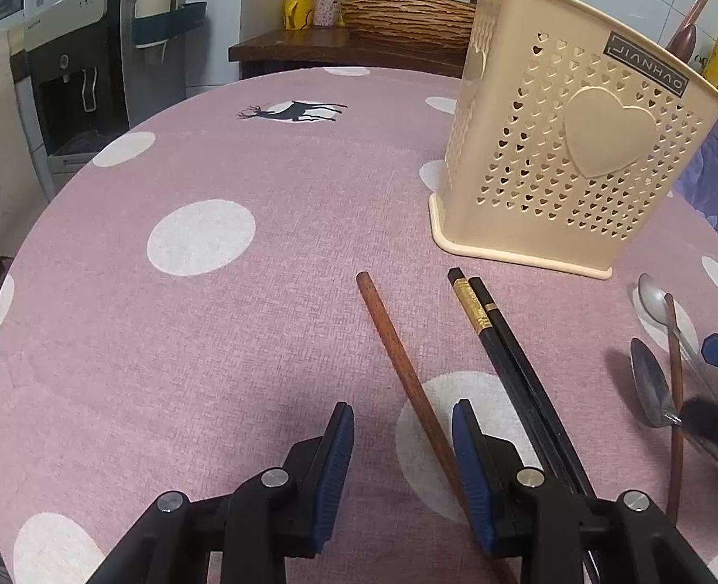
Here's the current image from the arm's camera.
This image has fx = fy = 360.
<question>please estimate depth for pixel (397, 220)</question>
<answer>Approximately 8.7 inches.</answer>
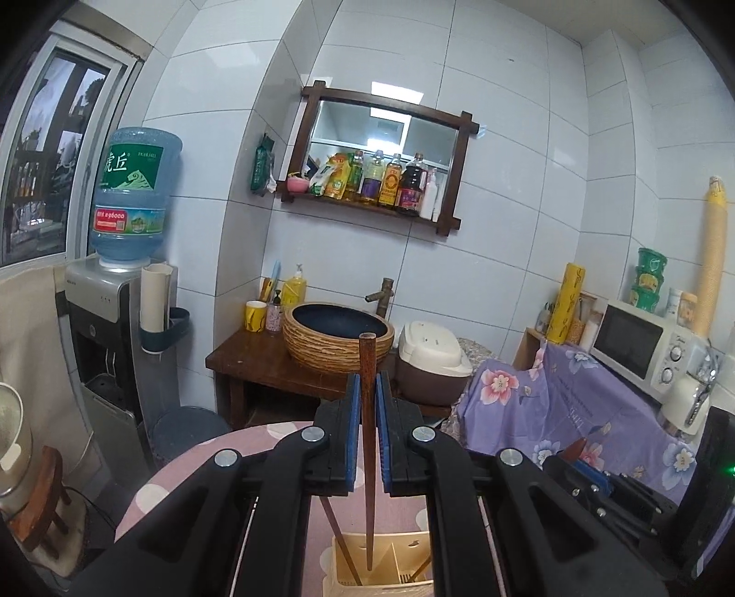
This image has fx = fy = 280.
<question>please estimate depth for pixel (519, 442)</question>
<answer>Approximately 29.5 inches.</answer>
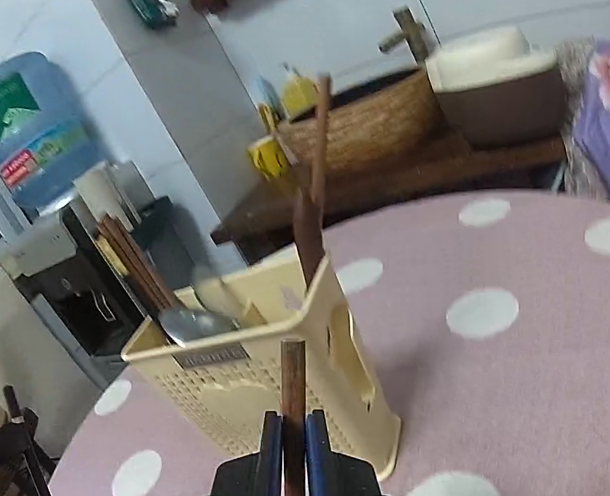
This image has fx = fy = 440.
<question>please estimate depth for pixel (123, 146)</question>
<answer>Approximately 41.4 inches.</answer>
